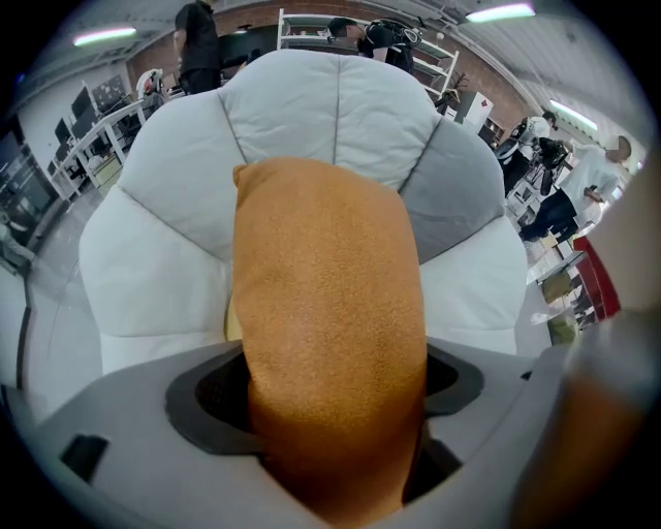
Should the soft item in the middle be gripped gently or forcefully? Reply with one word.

Gently

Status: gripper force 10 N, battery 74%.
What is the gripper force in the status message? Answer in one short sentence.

The gripper force is 10 N.

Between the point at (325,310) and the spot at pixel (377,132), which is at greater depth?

The spot at pixel (377,132).

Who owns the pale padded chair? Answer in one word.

Unknown

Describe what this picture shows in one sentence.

A wide-angle view of a gripper with an orange-brown cushion-like object in front of a white and grey padded seat, with people and equipment in a large room behind.

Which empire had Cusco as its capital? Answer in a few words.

The Inca Empire

